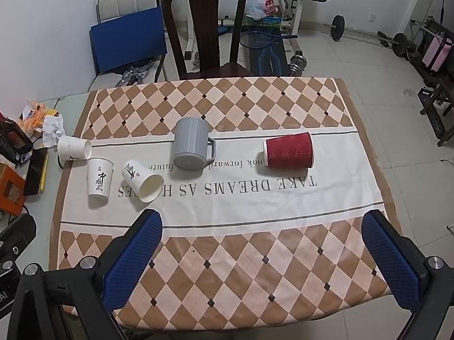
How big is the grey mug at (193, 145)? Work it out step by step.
Real size ≈ 12.6 cm
Edge pixels: (193, 117), (193, 170)
Size in the image = 170 − 117 = 53 px
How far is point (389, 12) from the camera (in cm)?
237.5
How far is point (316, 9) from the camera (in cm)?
233.6
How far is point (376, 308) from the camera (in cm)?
95.6
